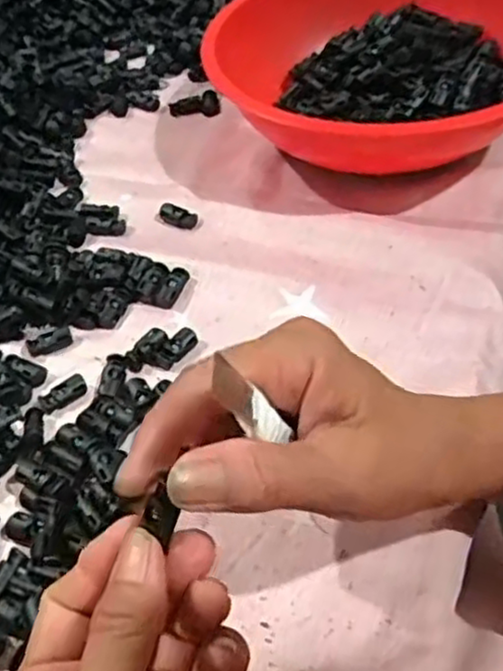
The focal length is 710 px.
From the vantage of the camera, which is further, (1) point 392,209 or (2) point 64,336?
(1) point 392,209

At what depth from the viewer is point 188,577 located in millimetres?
230

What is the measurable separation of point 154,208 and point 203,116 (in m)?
0.110

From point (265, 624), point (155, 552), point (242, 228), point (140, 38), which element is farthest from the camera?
point (140, 38)

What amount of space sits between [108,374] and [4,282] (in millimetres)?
94

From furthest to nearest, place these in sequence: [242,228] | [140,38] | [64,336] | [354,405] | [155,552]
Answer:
[140,38]
[242,228]
[64,336]
[354,405]
[155,552]

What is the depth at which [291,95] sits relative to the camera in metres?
0.539

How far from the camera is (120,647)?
20.1 cm

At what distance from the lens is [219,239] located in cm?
47.0

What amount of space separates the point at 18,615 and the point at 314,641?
129 mm

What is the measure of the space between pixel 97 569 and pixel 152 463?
0.043 meters

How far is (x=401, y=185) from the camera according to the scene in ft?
1.594

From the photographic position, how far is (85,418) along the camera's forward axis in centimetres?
37.2

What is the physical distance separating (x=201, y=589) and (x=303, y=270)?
0.843 ft

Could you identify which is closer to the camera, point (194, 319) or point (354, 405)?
point (354, 405)

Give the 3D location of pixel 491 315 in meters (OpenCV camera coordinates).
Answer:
(0.135, -0.012, 0.414)

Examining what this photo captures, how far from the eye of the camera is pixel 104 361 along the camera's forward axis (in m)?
0.408

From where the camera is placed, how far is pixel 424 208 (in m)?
0.473

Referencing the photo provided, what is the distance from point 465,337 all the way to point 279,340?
191 millimetres

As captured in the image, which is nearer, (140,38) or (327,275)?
(327,275)

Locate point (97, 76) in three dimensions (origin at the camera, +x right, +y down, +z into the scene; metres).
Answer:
(-0.132, -0.223, 0.597)

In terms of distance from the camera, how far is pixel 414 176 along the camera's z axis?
0.482 metres

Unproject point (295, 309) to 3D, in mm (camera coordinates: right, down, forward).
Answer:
(26, -16, 426)
